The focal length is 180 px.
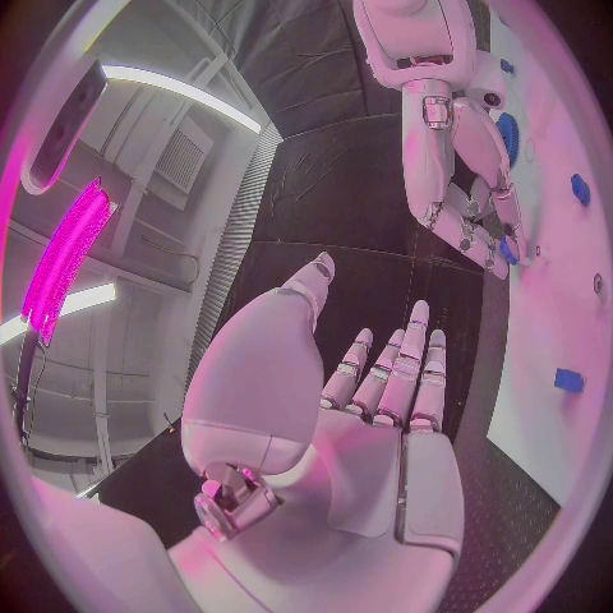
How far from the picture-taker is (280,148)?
1.135 meters

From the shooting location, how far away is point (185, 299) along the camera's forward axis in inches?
61.54

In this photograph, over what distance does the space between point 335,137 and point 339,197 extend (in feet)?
1.369

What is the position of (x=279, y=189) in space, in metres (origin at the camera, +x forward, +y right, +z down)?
(1.028, -0.197, -0.620)

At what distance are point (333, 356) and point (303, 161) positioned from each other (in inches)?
37.91

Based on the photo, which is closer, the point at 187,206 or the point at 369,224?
the point at 369,224

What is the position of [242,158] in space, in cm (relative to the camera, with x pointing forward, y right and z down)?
(162.1, -77.1, -136.5)

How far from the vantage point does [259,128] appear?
4.669 ft

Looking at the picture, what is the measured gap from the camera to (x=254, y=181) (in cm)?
129.1

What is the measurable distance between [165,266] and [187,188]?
2.375 ft

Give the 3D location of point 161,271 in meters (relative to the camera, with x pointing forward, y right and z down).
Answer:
(1.423, -1.566, -0.304)

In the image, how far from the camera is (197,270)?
159.2cm

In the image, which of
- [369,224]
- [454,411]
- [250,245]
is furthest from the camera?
[250,245]

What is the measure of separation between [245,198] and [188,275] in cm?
91.1

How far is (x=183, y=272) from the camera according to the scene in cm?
153.7

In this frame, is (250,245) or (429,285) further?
(250,245)

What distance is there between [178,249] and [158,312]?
577 mm

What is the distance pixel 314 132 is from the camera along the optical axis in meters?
0.968

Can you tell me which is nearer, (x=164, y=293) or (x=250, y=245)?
(x=250, y=245)

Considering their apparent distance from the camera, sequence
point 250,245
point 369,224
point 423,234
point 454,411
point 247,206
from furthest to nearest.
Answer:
point 247,206, point 250,245, point 369,224, point 423,234, point 454,411

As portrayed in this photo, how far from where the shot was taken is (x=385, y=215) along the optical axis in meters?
0.638

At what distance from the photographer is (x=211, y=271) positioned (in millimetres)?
1459

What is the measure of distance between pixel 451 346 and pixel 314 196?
2.729 ft
